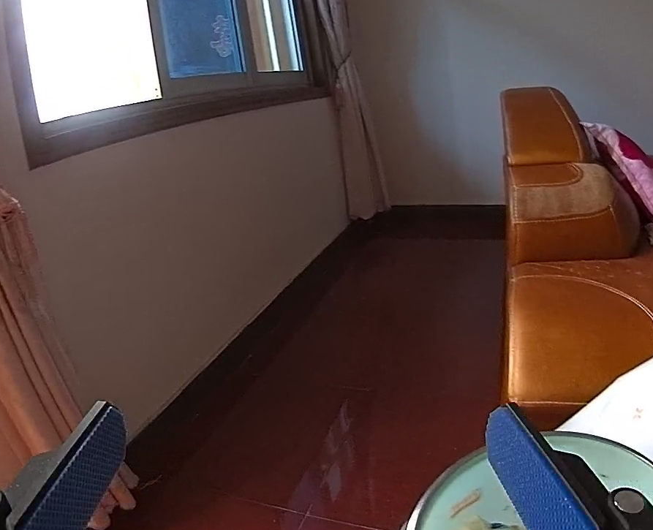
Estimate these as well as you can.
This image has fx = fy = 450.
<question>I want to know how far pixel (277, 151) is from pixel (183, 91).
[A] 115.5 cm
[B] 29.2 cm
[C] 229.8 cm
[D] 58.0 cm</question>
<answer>D</answer>
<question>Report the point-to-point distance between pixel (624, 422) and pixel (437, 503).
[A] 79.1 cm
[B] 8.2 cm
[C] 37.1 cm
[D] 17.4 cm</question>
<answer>C</answer>
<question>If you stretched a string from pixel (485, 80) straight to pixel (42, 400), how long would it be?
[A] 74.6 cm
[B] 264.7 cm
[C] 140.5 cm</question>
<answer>B</answer>
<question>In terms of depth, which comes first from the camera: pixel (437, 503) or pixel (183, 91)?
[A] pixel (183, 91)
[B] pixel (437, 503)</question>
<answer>B</answer>
